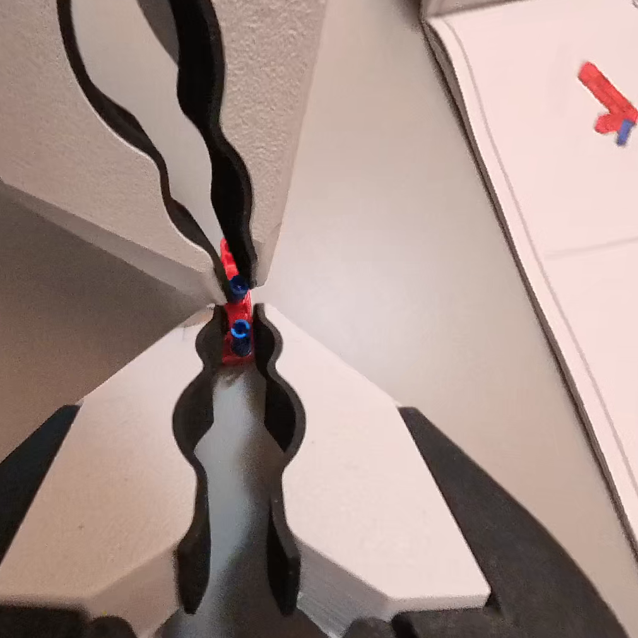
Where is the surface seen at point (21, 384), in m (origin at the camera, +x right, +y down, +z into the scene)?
(-0.089, 0.019, 0.138)

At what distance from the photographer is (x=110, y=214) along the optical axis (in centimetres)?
8.6

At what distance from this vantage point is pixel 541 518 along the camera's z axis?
0.146 metres

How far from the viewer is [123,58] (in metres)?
0.181

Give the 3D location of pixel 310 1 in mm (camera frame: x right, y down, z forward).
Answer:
(-3, -49, 83)

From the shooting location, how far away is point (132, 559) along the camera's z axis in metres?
0.062

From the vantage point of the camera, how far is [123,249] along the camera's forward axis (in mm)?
95

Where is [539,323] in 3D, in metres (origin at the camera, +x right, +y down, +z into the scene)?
(0.064, 0.002, 0.167)

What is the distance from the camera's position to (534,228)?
0.176 meters

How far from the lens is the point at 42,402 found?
0.449 feet

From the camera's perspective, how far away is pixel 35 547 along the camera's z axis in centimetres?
6.1

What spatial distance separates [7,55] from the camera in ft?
0.209
